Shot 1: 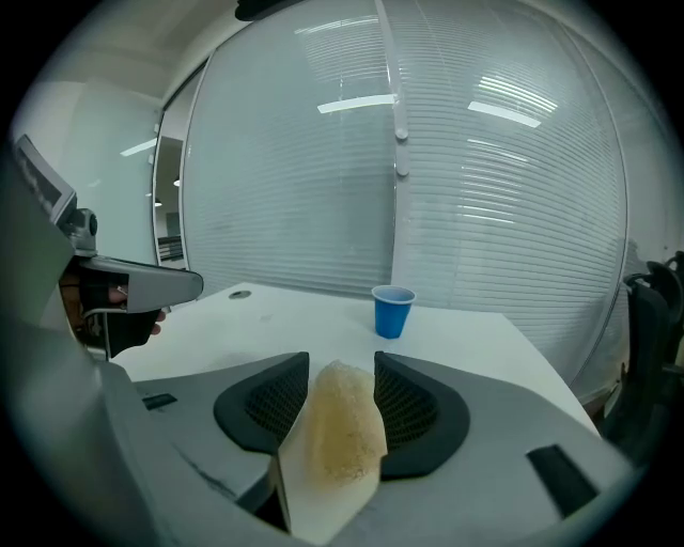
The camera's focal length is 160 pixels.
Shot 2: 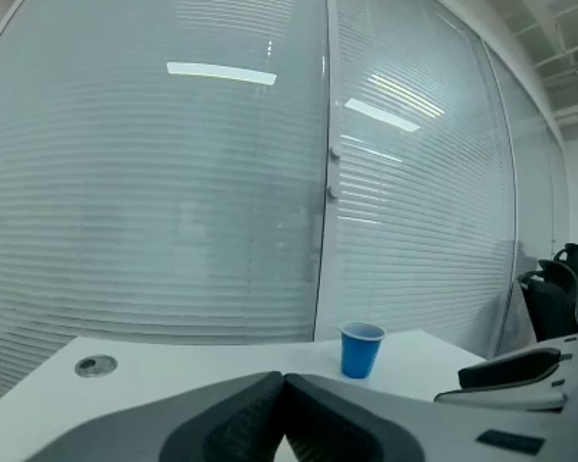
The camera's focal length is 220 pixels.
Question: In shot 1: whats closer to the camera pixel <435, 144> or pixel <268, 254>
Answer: pixel <435, 144>

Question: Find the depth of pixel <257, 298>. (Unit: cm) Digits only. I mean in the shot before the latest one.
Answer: 40.1

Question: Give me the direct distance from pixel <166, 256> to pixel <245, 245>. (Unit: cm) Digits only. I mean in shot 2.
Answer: 16.2

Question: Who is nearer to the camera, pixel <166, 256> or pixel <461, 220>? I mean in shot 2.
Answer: pixel <166, 256>

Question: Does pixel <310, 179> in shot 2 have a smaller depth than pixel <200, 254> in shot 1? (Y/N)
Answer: Y

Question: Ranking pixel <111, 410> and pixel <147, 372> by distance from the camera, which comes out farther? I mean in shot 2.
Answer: pixel <147, 372>

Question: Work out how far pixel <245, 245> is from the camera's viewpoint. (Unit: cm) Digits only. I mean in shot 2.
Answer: 44.4

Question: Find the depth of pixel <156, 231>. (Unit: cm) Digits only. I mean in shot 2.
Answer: 38.9

